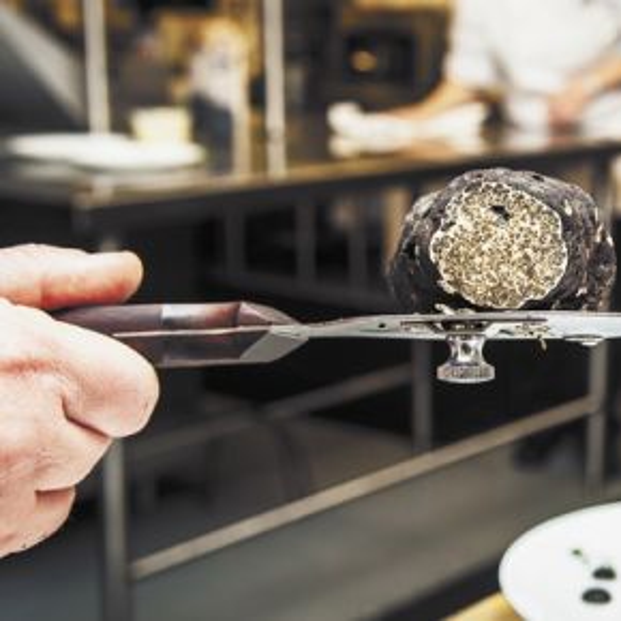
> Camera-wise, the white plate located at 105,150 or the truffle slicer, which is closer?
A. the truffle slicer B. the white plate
A.
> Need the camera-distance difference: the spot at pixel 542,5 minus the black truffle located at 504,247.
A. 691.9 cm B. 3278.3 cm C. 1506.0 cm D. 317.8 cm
D.
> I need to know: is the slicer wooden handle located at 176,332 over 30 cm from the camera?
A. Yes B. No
A.
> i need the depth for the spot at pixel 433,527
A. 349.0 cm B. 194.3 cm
A.
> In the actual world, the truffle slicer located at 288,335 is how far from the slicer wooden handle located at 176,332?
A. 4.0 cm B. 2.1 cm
A.
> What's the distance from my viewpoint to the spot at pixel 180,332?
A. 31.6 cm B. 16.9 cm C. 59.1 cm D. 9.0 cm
C.
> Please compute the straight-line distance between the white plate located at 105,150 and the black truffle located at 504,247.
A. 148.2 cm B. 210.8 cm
B.
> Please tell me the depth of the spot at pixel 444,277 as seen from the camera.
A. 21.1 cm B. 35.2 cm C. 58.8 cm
C.
